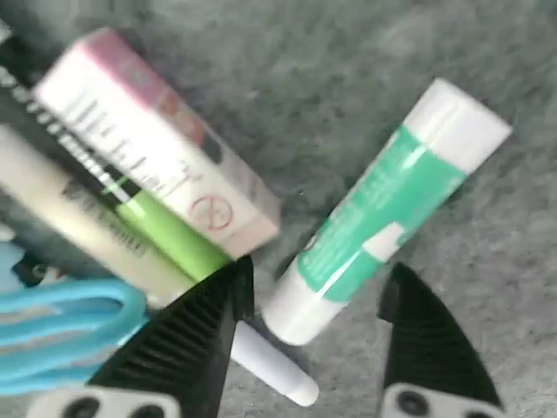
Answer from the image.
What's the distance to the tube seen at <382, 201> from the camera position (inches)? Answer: roughly 3.8 inches
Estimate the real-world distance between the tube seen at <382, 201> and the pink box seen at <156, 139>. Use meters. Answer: roughly 0.055 meters
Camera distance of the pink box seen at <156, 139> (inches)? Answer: roughly 3.4 inches
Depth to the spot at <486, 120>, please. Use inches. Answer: roughly 3.4 inches
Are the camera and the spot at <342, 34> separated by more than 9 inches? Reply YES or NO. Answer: NO
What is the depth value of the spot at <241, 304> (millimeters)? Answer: roughly 116 millimeters
